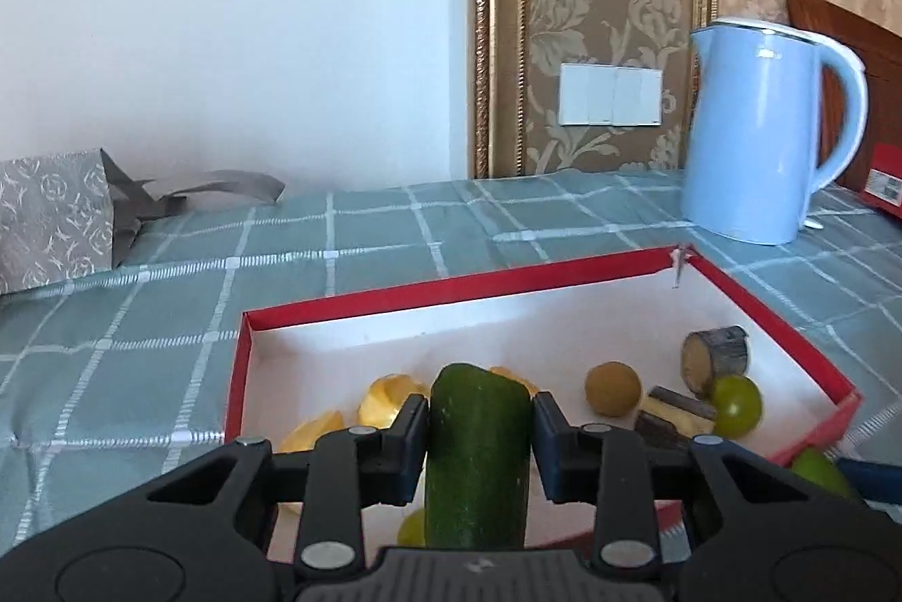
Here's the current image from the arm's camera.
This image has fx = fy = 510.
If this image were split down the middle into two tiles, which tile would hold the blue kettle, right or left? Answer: Right.
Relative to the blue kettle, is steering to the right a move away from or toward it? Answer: Toward.
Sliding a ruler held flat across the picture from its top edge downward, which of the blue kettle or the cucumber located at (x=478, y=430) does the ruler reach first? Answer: The blue kettle.
